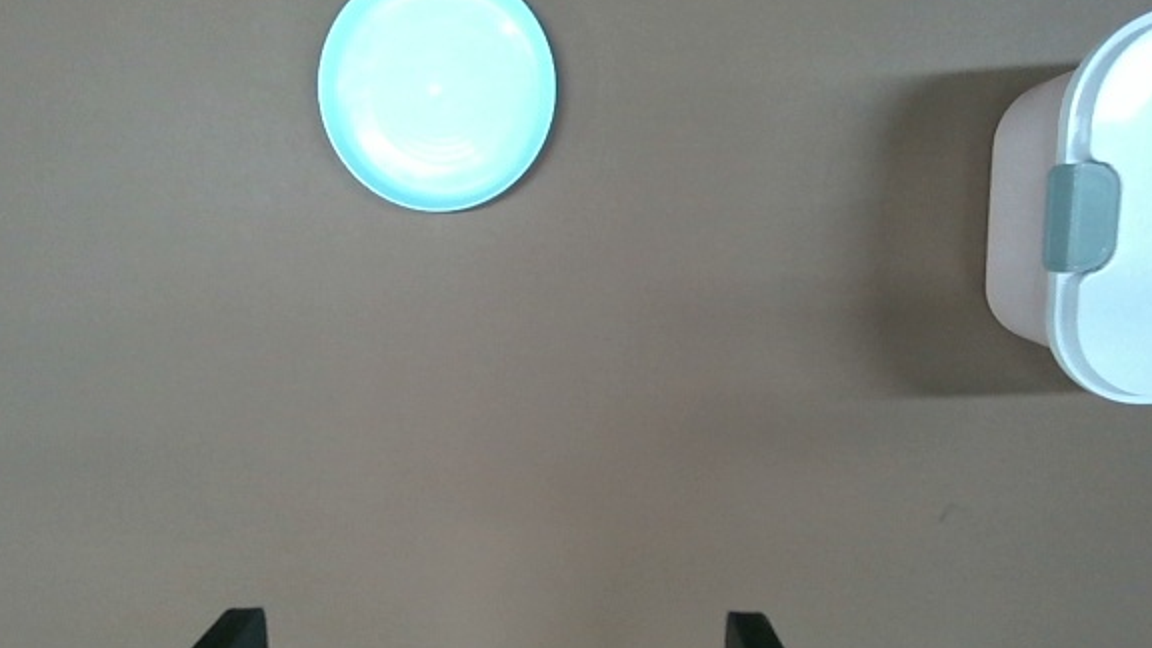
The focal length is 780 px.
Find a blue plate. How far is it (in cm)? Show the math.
Position in the image: (437, 85)
Edges: (319, 87), (557, 87)
Size in the image = 557 - 319 = 238 px
True size ≈ 18.6 cm
Depth = focal length × true size / size in the image = 780 × 18.6 / 238 = 61.0 cm
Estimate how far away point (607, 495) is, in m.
0.673
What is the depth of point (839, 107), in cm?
60.6
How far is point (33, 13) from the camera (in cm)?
61.9
